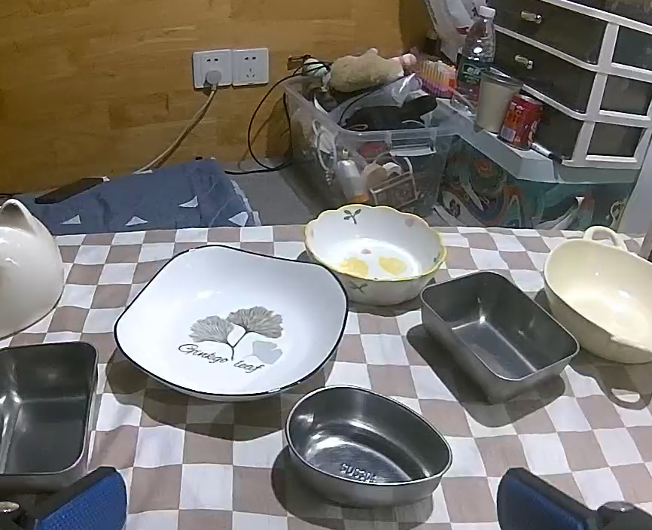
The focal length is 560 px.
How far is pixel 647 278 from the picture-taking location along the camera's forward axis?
0.56 m

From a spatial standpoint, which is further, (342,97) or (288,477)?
(342,97)

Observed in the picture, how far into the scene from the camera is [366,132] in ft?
3.22

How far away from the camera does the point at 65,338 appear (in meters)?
0.49

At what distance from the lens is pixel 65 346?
41.9 centimetres

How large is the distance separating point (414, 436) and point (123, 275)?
359mm

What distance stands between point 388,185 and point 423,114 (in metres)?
0.17

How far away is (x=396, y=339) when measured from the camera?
1.691 feet

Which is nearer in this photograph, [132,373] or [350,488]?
[350,488]

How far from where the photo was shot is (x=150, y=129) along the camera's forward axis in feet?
3.98

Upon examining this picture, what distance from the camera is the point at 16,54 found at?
101.7cm

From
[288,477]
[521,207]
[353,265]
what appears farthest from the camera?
[521,207]

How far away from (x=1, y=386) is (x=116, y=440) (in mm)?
116

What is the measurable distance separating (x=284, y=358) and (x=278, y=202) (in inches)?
27.80

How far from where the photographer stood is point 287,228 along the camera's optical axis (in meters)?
0.67

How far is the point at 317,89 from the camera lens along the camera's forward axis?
3.846ft

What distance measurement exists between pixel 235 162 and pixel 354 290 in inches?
33.35

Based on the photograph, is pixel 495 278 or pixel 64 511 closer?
pixel 64 511

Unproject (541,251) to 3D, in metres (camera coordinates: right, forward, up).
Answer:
(0.269, 0.668, 0.023)

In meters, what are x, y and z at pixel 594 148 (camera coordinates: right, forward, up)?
(0.481, 0.922, 0.223)

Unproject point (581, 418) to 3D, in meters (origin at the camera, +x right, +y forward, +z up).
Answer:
(0.225, 0.442, -0.127)

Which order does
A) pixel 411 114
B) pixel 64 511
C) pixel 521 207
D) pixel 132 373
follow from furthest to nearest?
pixel 411 114, pixel 521 207, pixel 132 373, pixel 64 511

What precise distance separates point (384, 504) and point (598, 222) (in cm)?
89.5
